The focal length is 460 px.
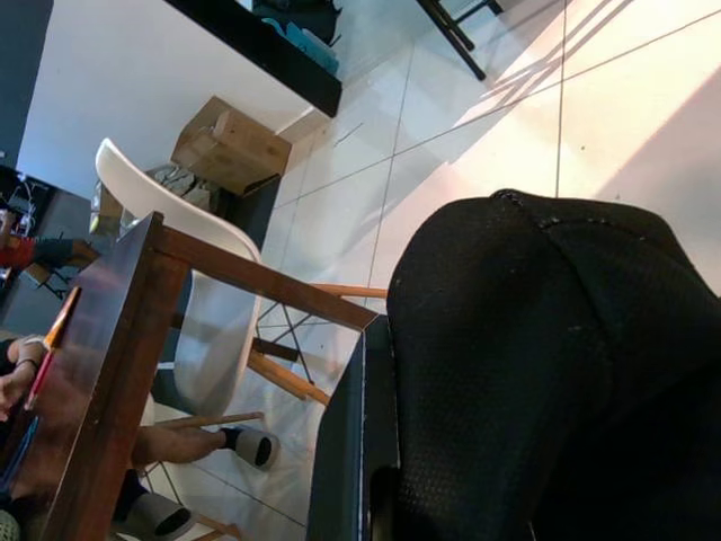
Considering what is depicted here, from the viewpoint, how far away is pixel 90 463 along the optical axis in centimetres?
55.1

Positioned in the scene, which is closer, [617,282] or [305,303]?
[617,282]

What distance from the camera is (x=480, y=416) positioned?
0.223ft

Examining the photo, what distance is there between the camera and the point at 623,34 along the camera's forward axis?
37.77 inches

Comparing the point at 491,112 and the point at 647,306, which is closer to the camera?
the point at 647,306

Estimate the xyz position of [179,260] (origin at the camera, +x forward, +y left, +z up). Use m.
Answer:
(0.696, 0.272, 0.009)

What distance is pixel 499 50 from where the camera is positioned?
1246 mm

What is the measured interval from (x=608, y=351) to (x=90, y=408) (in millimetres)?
636

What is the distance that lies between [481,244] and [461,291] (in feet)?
0.035

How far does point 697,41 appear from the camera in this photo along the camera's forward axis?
0.847 m

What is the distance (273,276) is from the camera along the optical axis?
79.3 cm

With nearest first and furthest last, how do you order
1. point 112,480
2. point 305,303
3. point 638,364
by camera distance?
point 638,364, point 112,480, point 305,303

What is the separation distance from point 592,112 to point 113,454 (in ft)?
3.415

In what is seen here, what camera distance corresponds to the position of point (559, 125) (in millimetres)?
1006

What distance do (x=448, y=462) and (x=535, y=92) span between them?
118.5 cm

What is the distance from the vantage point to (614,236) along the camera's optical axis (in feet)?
0.277

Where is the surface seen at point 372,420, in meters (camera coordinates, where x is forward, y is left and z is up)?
(0.072, -0.002, -0.024)

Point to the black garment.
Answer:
(541, 372)
